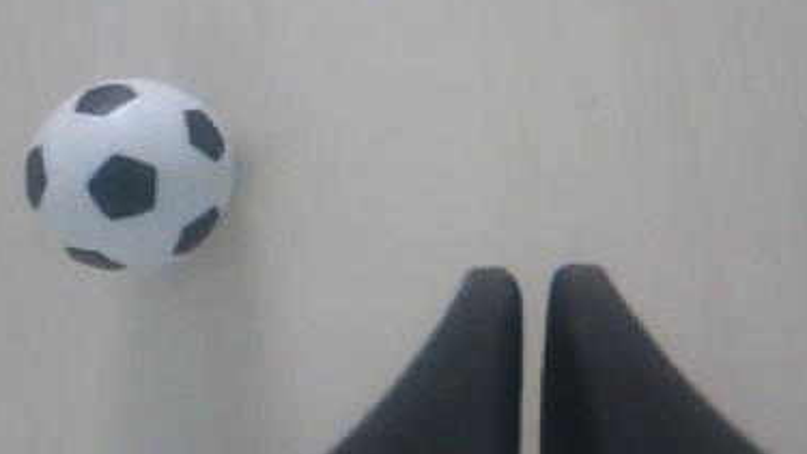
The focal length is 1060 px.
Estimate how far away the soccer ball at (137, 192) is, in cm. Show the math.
True span ≈ 3.4 cm
Edge pixels: (86, 89), (171, 261)
Span in the image = √((171 - 86)² + (261 - 89)²) = 192 px
Distance = focal length × true span / span in the image = 1060 × 3.4 / 192 = 18.8 cm
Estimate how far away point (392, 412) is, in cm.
8.3
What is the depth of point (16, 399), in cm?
22.0
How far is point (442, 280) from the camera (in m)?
0.193
